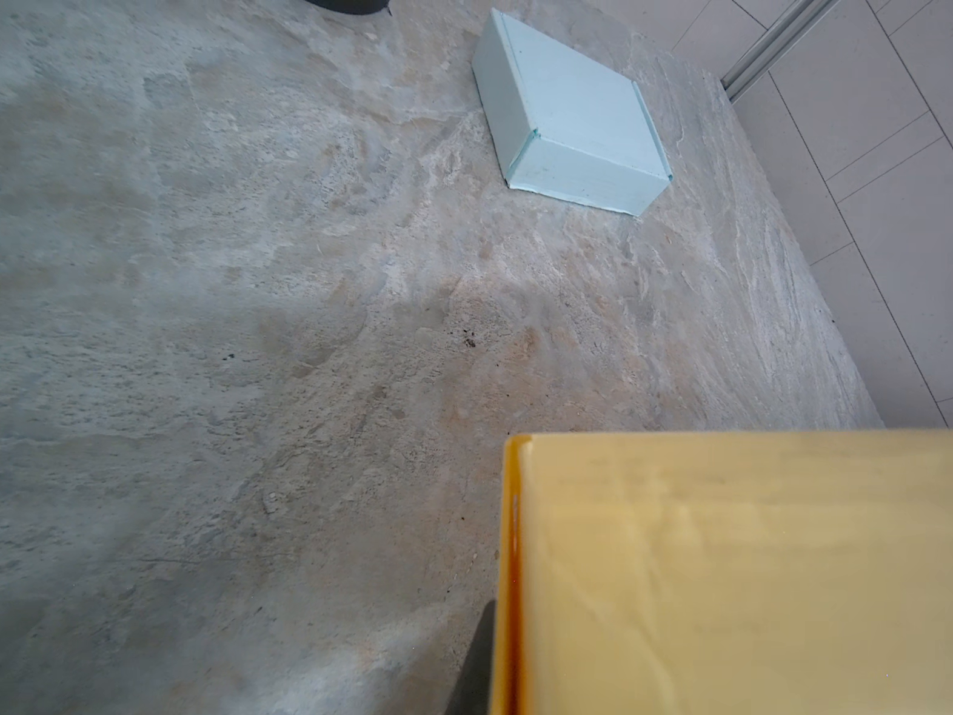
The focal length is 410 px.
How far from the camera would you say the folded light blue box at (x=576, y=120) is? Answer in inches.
11.8
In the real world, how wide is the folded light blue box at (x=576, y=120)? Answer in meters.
0.174
